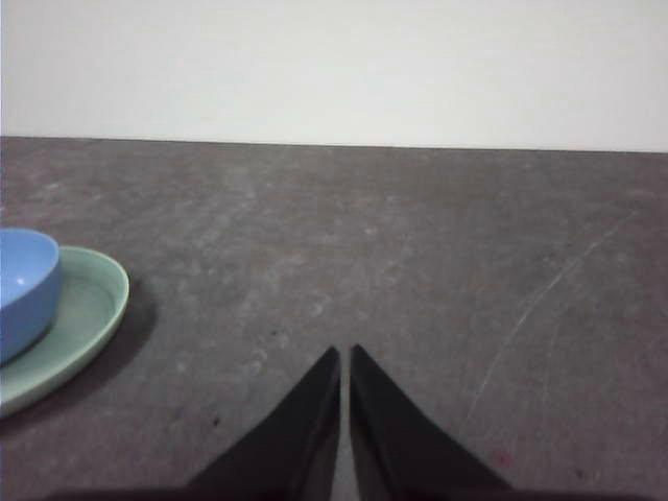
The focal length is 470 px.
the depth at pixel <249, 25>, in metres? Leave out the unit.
0.649
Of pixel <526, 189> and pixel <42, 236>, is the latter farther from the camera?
No.
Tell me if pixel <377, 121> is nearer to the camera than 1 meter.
Yes.
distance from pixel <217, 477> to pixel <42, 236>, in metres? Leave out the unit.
0.337
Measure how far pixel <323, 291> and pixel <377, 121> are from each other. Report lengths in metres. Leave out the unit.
0.388
